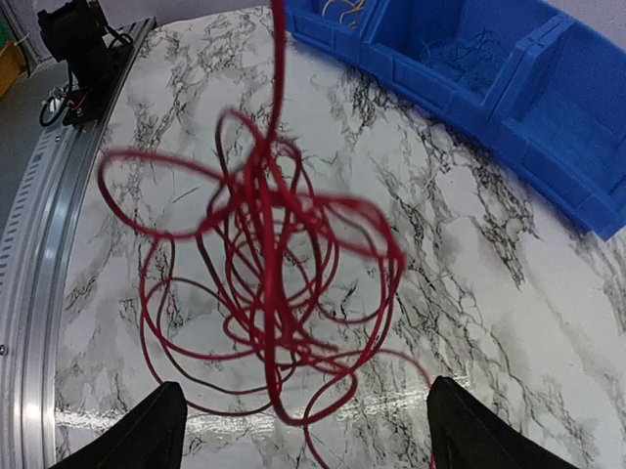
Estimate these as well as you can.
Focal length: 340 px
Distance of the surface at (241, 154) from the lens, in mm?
310 mm
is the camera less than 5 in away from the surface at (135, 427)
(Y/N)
Y
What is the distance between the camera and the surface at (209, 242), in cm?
26.1 cm
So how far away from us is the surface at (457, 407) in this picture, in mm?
75 mm
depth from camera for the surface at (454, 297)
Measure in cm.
22.9 cm
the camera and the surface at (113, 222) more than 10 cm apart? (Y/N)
Y
